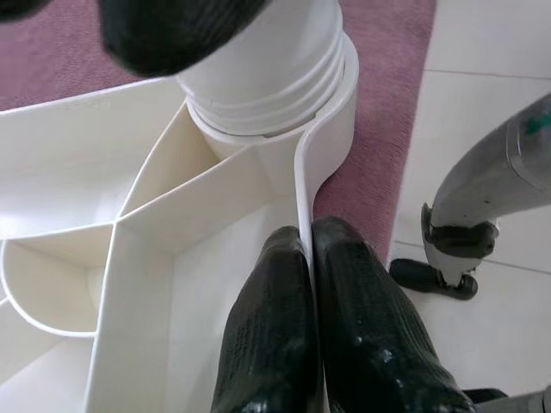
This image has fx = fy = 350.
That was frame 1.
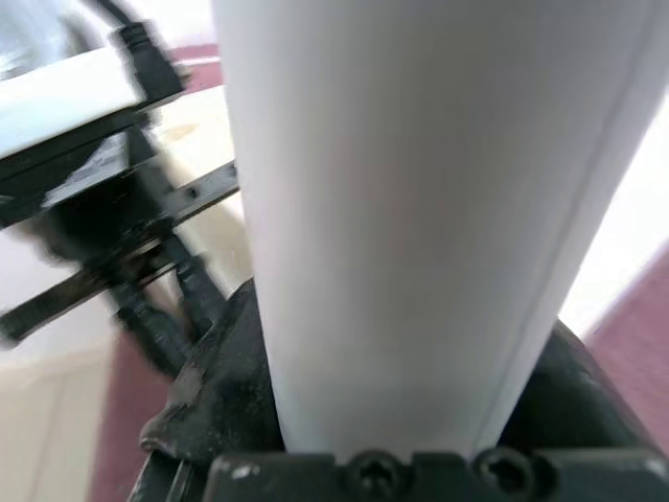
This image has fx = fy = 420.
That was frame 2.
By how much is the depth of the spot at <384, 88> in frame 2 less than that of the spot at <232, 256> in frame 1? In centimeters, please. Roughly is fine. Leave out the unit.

11

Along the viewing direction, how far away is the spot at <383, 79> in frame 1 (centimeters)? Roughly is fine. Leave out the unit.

18

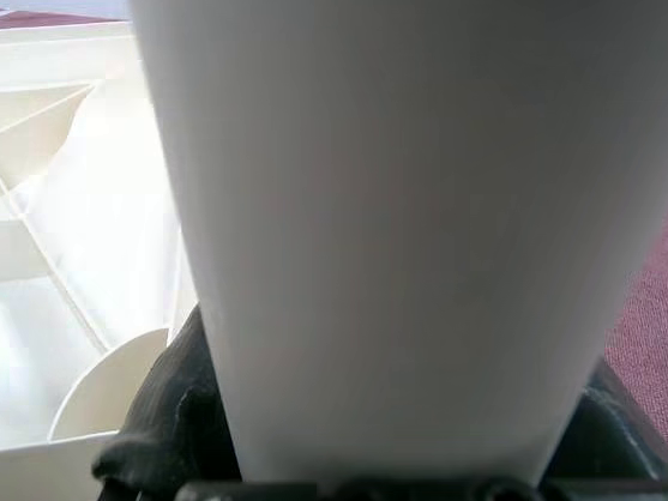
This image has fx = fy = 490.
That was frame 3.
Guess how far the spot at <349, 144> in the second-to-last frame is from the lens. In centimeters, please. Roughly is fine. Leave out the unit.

5

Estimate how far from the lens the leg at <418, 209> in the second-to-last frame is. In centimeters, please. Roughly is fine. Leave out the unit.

5

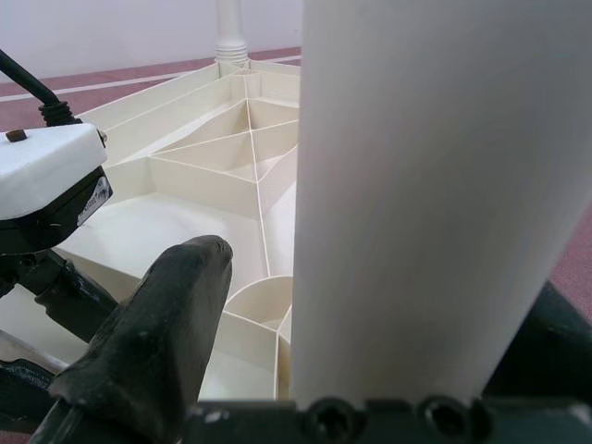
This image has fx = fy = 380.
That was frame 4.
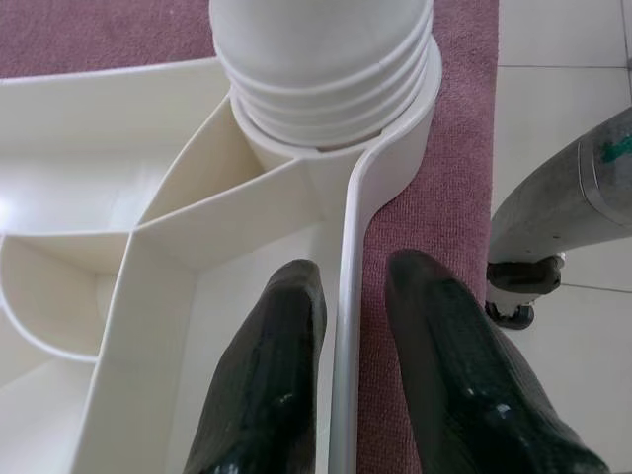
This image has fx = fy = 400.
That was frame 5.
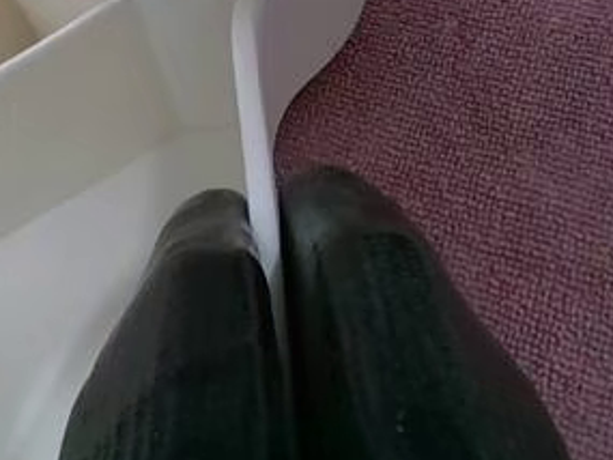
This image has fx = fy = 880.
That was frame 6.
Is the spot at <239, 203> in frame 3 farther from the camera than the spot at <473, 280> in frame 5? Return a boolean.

false

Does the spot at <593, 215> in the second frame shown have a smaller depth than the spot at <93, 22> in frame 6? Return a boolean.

true

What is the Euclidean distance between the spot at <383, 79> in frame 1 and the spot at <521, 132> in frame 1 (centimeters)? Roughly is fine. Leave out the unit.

23

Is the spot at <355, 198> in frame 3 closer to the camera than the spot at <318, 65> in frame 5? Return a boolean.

true

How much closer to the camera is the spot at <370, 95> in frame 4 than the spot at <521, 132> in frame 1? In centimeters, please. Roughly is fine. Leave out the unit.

27

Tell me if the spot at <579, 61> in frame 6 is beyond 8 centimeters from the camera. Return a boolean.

true

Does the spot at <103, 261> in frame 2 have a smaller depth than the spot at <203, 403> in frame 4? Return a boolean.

false

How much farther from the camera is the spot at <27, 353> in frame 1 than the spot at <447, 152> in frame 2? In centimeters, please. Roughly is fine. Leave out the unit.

12

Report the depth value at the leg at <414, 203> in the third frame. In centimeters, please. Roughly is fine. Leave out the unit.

5

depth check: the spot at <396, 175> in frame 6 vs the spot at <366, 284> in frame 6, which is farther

spot at <396, 175> in frame 6

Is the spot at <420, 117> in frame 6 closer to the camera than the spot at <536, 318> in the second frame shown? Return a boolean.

false

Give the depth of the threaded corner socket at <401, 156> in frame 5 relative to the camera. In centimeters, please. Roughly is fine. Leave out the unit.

12

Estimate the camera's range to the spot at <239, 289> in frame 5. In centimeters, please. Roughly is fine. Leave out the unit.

15

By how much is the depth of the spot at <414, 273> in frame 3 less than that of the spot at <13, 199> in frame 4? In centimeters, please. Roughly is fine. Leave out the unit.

5

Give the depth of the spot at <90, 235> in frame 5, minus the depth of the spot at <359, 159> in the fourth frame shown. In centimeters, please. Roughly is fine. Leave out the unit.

7

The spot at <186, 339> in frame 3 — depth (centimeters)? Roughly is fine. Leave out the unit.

7

